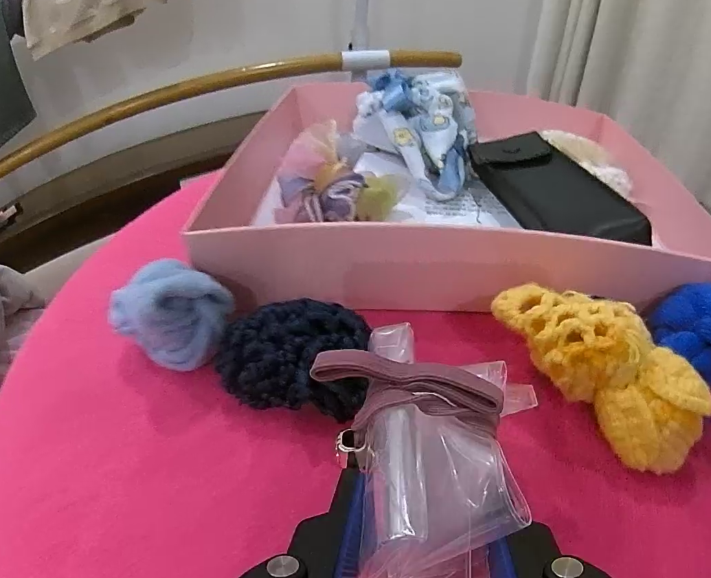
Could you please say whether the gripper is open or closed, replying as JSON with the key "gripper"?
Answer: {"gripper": "closed"}
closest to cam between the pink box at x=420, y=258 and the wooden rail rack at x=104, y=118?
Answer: The pink box is closer.
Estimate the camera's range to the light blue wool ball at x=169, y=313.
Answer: It's roughly 6.4 in from the lens.
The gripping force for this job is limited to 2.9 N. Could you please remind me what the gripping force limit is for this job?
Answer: The gripping force limit is 2.9 N.
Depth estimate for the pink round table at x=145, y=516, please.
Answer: The camera is 5.2 in from the pink round table at x=145, y=516.
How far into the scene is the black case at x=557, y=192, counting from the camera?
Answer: Somewhere near 8.8 in.
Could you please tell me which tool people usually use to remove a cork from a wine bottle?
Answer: A corkscrew
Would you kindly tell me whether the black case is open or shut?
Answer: The black case is shut, with its flap closed.
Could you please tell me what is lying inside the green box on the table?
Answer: The box is actually pink rather than green, and it holds a black case, some papers and several fabric items.
